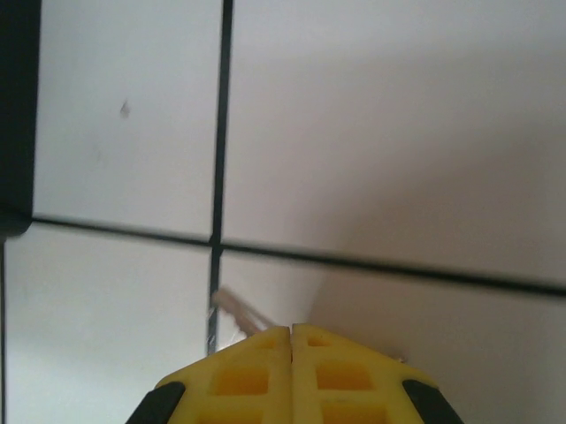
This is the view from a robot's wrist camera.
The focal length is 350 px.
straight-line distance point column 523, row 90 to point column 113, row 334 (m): 0.145
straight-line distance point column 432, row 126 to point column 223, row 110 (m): 0.059
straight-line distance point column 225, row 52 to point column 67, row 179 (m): 0.076
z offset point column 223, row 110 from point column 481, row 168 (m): 0.022
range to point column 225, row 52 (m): 0.104
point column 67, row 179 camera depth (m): 0.128
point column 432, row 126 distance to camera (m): 0.087
